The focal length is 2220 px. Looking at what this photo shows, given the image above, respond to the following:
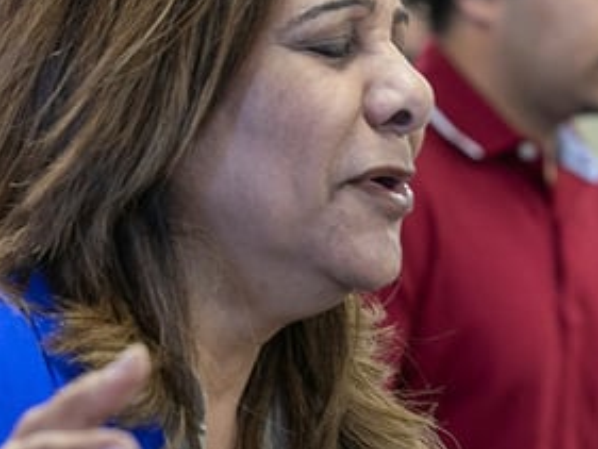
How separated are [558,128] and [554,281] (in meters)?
0.25

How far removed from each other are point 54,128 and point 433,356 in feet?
3.26

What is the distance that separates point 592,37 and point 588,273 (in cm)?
27

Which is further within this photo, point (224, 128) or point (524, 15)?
point (524, 15)

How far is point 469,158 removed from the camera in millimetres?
2451

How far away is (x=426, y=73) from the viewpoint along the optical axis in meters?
2.53

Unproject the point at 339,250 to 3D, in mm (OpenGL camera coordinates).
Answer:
(26, -17, -1448)

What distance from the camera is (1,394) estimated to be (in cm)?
128

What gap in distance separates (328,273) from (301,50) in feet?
0.48

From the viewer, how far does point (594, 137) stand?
15.8 ft

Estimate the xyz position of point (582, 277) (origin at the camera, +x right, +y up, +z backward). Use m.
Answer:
(0.32, -0.06, -2.48)

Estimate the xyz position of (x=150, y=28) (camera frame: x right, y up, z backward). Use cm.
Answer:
(-9, 12, -140)

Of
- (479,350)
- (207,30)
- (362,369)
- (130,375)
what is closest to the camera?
(130,375)

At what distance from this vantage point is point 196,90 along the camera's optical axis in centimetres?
142

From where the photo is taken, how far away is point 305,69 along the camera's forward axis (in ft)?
4.76

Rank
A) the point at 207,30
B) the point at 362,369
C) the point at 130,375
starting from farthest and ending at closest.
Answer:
the point at 362,369, the point at 207,30, the point at 130,375

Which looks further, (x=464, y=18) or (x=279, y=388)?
(x=464, y=18)

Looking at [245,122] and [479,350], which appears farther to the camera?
[479,350]

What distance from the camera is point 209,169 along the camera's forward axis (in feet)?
4.72

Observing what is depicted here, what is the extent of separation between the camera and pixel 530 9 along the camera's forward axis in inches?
99.7

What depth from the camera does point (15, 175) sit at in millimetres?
1403

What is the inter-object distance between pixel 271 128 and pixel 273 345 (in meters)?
0.24

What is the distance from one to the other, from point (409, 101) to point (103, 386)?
1.61 ft
